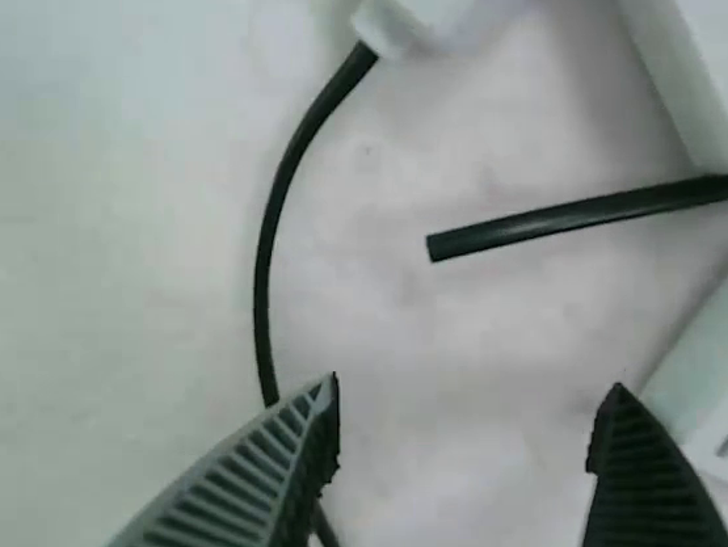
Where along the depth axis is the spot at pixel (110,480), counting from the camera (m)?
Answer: 0.150 m
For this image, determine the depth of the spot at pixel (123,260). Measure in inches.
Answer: 5.4 in
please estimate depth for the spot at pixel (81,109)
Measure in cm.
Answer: 13.1 cm
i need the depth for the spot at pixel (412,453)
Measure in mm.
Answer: 137 mm
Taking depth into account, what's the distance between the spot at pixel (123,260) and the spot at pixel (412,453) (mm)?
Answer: 80 mm
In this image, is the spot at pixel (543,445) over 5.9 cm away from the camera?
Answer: yes
